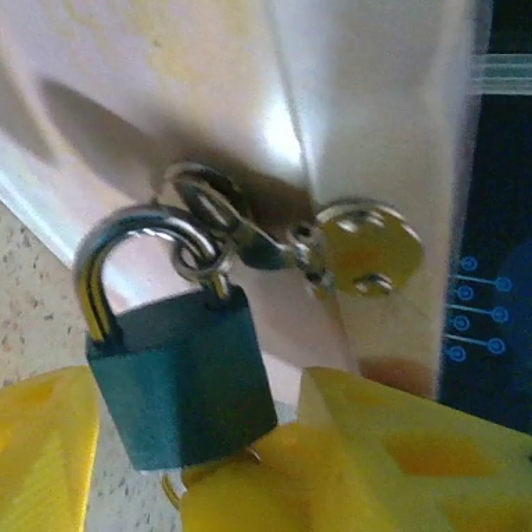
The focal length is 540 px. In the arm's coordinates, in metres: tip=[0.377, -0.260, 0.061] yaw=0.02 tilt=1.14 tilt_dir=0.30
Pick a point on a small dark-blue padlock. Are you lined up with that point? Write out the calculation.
Small dark-blue padlock: pixel (183, 373)
Where the gripper would land, going straight down: (197, 396)
Gap right in the image ≈ -0.012 m
Gap up in the image ≈ 0.011 m
Image right, in the arm's axes = (cos(yaw), sin(yaw)) = (cos(0.02), sin(0.02)) = (1.000, 0.020)
Image up, in the arm's axes = (-sin(yaw), cos(yaw)) = (-0.020, 1.000)
Move = gap right * image right + gap up * image up = -0.012 * (1.000, 0.020) + 0.011 * (-0.020, 1.000) = (-0.012, 0.011) m
New position = tip + move = (0.377, -0.260) + (-0.012, 0.011) = (0.365, -0.249) m
Distance to move = sqrt((-0.012)^2 + 0.011^2) = 0.016 m
Lined up (within 0.02 m)? 0.016 < 0.02, so yes
